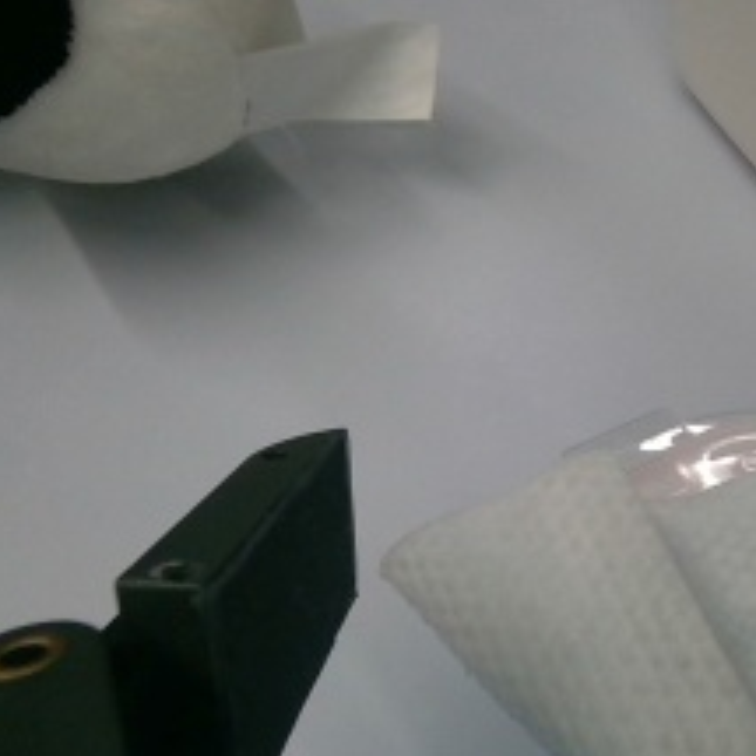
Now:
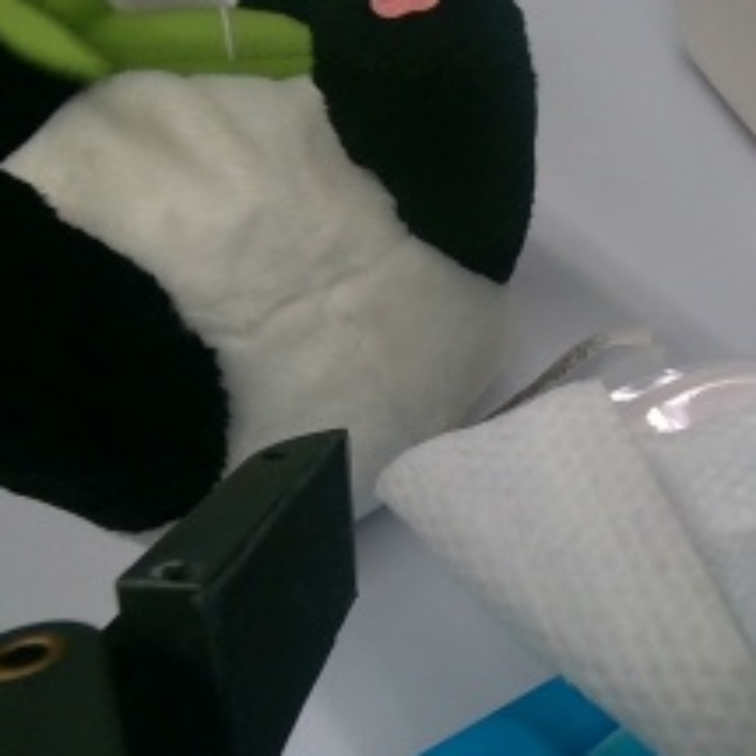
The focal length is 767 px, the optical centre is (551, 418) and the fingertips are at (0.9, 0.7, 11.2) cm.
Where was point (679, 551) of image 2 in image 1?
[702, 645]
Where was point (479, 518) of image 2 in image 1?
[490, 607]
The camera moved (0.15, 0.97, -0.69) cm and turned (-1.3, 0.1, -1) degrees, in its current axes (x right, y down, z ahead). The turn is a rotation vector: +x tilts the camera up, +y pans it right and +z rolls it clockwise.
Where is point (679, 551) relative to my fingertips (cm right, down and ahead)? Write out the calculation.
In image 1: (702, 645)
Lens distortion: small
With the camera's turn undone = (702, 645) rotated by (1.3, -0.1, 1) degrees = (696, 629)
Shift in y = 629 - 551 = 78 px
Pixels from centre = 629 - 418 = 211 px
Depth = (focal length * move down - pixels from centre * move ahead) / shift = (767 * 0.97 - 211 * (-0.69)) / 78 = (743.99 - (-145.59)) / 78 = 889.58 / 78 = 11.4 cm
Right of the camera = (x - centre x) * depth / focal length = (679 - 551) * 11.4 / 767 = 1.9 cm
Down from the camera = (y - centre y) * depth / focal length = (551 - 418) * 11.4 / 767 = 2.0 cm
Offset = (right, down, depth) - fingertips = (1.9, 2.0, 11.4) - (0.9, 0.7, 11.2) = (1.0, 1.3, 0.2) cm
Between the fingers? maybe
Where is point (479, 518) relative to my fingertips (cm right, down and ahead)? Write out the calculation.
In image 1: (490, 607)
Lens distortion: small
With the camera's turn undone = (490, 607) rotated by (1.3, -0.1, 1) degrees = (486, 588)
Shift in y = 588 - 518 = 70 px
Pixels from centre = 588 - 418 = 170 px
Depth = (focal length * move down - pixels from centre * move ahead) / shift = (767 * 0.97 - 170 * (-0.69)) / 70 = (743.99 - (-117.3)) / 70 = 861.29 / 70 = 12.3 cm
Right of the camera = (x - centre x) * depth / focal length = (479 - 551) * 12.3 / 767 = -1.2 cm
Down from the camera = (y - centre y) * depth / focal length = (518 - 418) * 12.3 / 767 = 1.6 cm
Offset = (right, down, depth) - fingertips = (-1.2, 1.6, 12.3) - (0.9, 0.7, 11.2) = (-2.1, 0.9, 1.1) cm
Between the fingers? maybe
